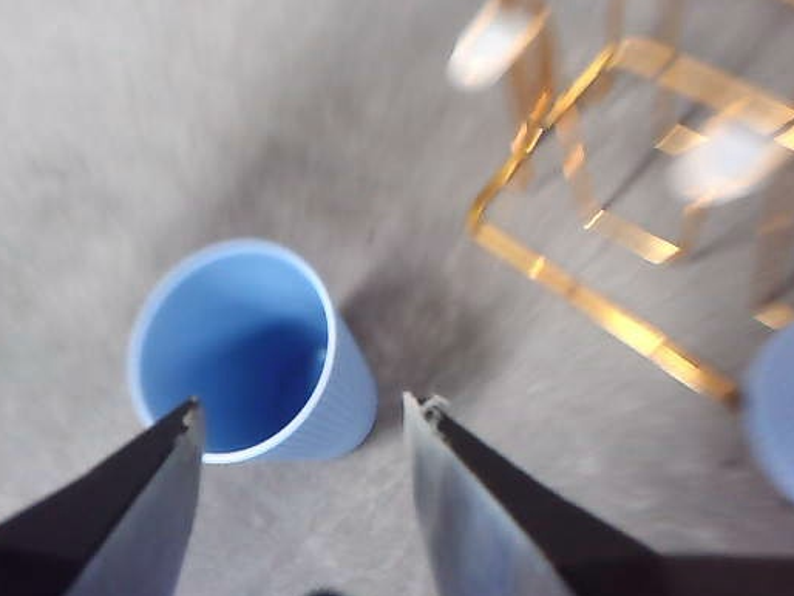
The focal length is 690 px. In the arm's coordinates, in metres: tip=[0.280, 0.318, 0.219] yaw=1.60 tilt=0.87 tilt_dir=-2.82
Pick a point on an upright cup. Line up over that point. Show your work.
Upright cup: at (246, 351)
Where the gripper would land: (457, 532)
Offset right in the image ~ -0.084 m
Offset up in the image ~ 0.076 m
Image right, in the arm's axes = (cos(yaw), sin(yaw)) = (cos(1.60), sin(1.60)) = (-0.029, 1.000)
Image up, in the arm's axes = (-sin(yaw), cos(yaw)) = (-1.000, -0.029)
Move = offset right * image right + offset up * image up = -0.084 * (-0.029, 1.000) + 0.076 * (-1.000, -0.029) = (-0.074, -0.086) m
Target = tip + move = (0.280, 0.318) + (-0.074, -0.086) = (0.206, 0.232) m
Distance to move = sqrt((-0.074)**2 + (-0.086)**2) = 0.113 m
Lined up already (within 0.02 m)? 0.113 >= 0.02, so no
